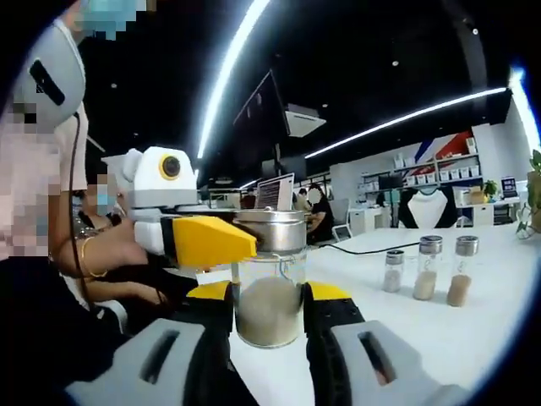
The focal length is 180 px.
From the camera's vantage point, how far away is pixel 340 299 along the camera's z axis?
0.081 metres

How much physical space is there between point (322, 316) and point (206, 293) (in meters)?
0.065

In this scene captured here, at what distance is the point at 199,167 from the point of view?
5725mm

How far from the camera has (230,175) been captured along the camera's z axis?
564.7 cm

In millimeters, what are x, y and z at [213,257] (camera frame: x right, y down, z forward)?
(-26, 26, 79)

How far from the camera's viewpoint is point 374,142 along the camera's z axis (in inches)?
179.65

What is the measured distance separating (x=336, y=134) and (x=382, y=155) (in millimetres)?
1807

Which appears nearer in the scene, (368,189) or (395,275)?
(395,275)

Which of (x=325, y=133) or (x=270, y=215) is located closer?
(x=270, y=215)

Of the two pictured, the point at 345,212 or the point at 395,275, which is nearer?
the point at 395,275

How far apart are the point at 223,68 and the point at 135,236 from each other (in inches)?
89.12

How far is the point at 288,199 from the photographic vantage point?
81.7 cm

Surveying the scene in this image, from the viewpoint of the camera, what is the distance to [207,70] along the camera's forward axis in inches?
73.02

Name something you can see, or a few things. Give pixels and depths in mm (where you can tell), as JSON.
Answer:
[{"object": "laptop screen", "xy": [275, 193], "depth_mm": 917}, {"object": "ceiling", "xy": [338, 63], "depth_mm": 1773}, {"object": "white necklace bust", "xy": [425, 205]}]

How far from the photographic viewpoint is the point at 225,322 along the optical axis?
6.7 centimetres

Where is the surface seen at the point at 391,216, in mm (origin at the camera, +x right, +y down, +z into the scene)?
(2845, 319, 3386)

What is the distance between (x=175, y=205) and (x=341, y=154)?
578.4 centimetres

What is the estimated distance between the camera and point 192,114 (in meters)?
2.894
